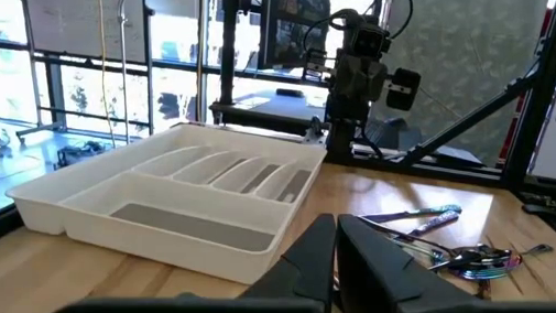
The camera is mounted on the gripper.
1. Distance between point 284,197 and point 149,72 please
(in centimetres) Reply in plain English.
Point 284,197 and point 149,72 are 294.0 cm apart.
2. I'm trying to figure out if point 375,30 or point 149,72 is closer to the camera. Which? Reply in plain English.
Comparing how far point 375,30 and point 149,72 are from the camera, the nearer is point 375,30.
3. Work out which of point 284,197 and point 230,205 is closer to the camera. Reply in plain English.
Point 284,197 and point 230,205 differ in depth, and the closer of them is point 230,205.
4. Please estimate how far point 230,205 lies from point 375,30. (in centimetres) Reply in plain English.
The segment joining point 230,205 and point 375,30 has a length of 35.2 cm.
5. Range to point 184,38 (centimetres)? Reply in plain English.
Point 184,38 appears at a camera distance of 313.3 cm.
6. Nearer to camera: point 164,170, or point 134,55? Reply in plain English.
For point 164,170 versus point 134,55, closer to the camera is point 164,170.
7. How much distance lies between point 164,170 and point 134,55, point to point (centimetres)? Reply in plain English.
A string stretched from point 164,170 to point 134,55 would measure 287.2 cm.
